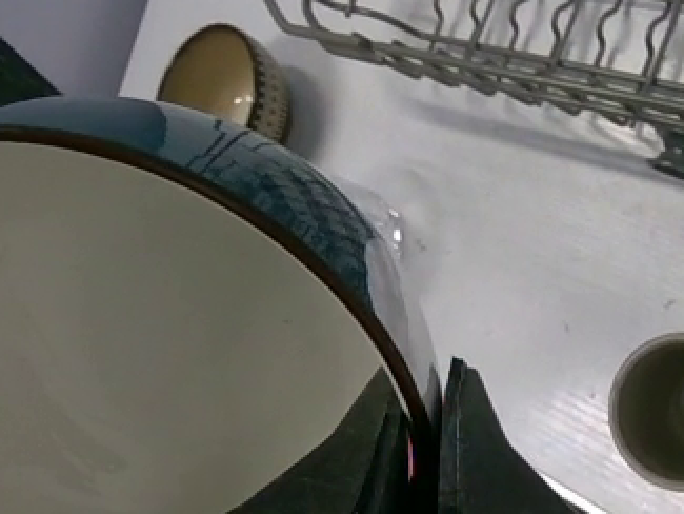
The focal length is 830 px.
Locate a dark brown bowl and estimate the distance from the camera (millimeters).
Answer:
(236,81), 609 millimeters

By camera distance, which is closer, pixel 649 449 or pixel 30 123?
pixel 30 123

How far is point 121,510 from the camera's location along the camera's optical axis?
0.162 meters

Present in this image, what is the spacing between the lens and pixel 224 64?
608mm

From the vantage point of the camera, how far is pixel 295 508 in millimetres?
84

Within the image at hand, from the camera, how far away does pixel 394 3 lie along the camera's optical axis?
1.813 feet

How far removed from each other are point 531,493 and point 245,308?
0.073 m

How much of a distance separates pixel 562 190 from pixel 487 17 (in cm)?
11.8

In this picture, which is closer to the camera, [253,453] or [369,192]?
[253,453]

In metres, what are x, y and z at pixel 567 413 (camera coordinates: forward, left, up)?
(0.424, -0.119, -0.083)

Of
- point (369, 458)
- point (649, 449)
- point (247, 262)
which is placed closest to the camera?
point (369, 458)

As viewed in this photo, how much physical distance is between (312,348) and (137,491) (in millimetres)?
47

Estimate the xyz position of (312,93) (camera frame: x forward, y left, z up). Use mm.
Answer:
(598, 19, 115)

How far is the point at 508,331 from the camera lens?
0.457 meters

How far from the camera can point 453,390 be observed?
0.125 meters

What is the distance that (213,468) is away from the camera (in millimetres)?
159

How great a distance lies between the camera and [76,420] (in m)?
0.160

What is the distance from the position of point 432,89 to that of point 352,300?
0.428 metres
